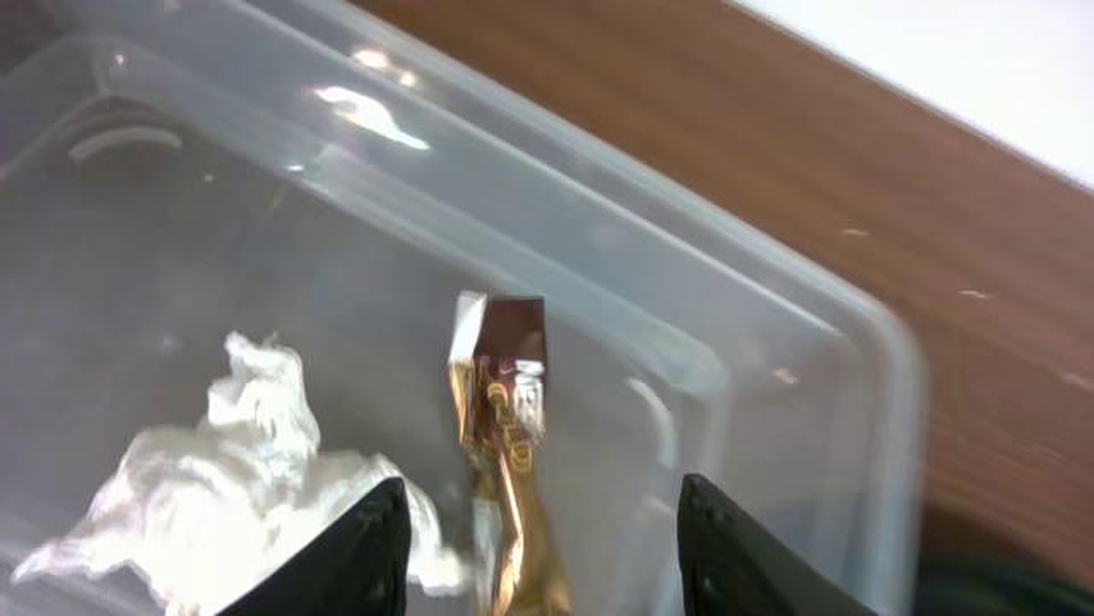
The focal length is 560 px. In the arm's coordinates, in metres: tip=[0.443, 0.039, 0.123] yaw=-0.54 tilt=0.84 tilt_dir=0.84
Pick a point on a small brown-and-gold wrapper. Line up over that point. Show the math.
Small brown-and-gold wrapper: pixel (499, 343)
Spot straight below the gripper: (480, 514)
Error right in the picture ~ 0.002 m
Error up in the picture ~ 0.057 m
Picture right, in the arm's axes = (cos(yaw), sin(yaw)) = (cos(-0.54), sin(-0.54)) = (0.858, -0.514)
Picture up, in the arm's axes = (-sin(yaw), cos(yaw)) = (0.514, 0.858)
Move = error right * picture right + error up * picture up = 0.002 * (0.858, -0.514) + 0.057 * (0.514, 0.858) = (0.031, 0.048) m
Goal = tip + move = (0.443, 0.039) + (0.031, 0.048) = (0.474, 0.087) m
Distance to move = sqrt(0.031**2 + 0.048**2) = 0.057 m
Lined up before moving (within 0.02 m)? 0.057 >= 0.02, so no
